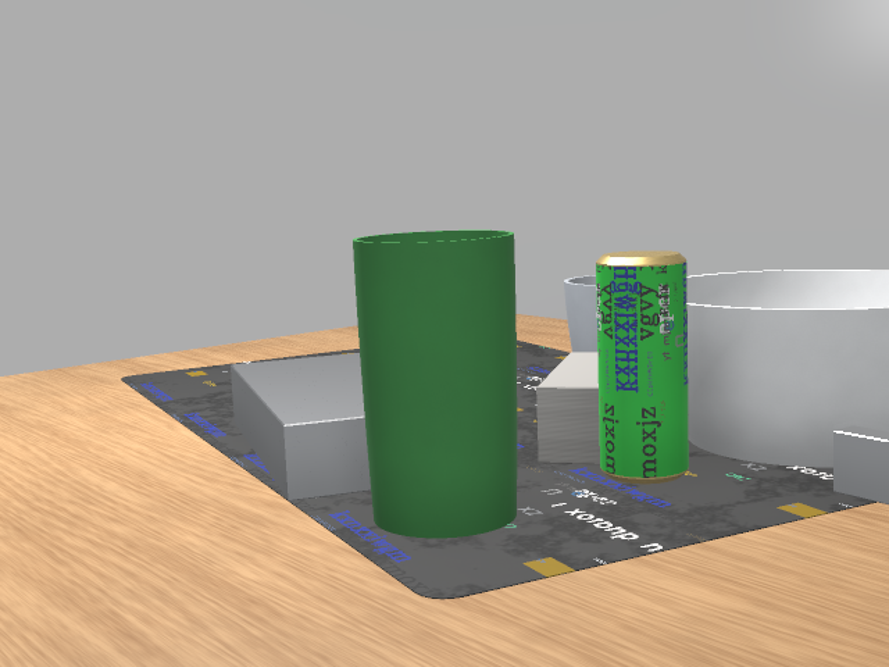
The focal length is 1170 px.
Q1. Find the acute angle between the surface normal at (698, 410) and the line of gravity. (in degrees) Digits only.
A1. 67

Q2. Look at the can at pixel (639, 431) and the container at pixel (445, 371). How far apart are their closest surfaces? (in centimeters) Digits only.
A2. 6.9

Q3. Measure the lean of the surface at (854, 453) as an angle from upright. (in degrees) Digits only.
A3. 0

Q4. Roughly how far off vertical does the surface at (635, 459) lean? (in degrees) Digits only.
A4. 0

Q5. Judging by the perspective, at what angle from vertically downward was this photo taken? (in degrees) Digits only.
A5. 81

